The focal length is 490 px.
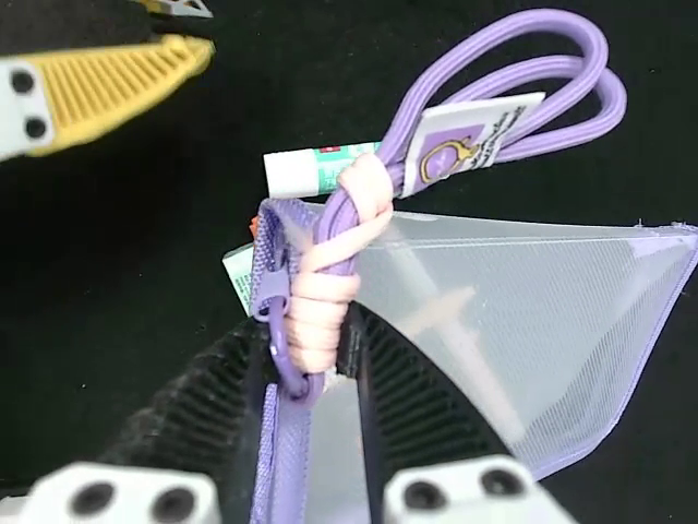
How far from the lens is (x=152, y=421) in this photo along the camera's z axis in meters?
0.09

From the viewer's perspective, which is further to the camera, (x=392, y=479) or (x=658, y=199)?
(x=658, y=199)

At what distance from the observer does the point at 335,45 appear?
221 mm

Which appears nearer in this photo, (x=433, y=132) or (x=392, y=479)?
(x=392, y=479)

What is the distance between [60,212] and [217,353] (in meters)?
0.15

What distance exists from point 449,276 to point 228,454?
17.3cm

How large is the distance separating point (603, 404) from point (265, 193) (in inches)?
8.44

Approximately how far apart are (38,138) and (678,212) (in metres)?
0.29

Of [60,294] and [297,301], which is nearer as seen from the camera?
[297,301]

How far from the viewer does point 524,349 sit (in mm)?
252

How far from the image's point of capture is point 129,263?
0.717 feet

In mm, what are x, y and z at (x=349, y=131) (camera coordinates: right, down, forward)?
(3, -57, 228)

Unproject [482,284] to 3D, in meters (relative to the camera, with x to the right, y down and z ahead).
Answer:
(0.068, 0.014, 0.242)

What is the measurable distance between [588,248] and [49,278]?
10.06 inches

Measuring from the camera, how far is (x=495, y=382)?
0.25m

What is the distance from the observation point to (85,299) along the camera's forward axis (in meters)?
0.22

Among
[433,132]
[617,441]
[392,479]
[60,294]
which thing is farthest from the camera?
[617,441]

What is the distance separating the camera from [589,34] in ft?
0.44

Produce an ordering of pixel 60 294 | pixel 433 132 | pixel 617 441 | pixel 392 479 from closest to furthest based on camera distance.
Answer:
pixel 392 479 → pixel 433 132 → pixel 60 294 → pixel 617 441

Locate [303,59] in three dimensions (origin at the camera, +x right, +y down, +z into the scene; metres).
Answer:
(-0.017, -0.087, 0.220)

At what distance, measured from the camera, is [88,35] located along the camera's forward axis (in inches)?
5.47

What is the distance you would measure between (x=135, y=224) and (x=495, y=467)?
0.18 meters

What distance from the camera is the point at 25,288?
21.3 cm
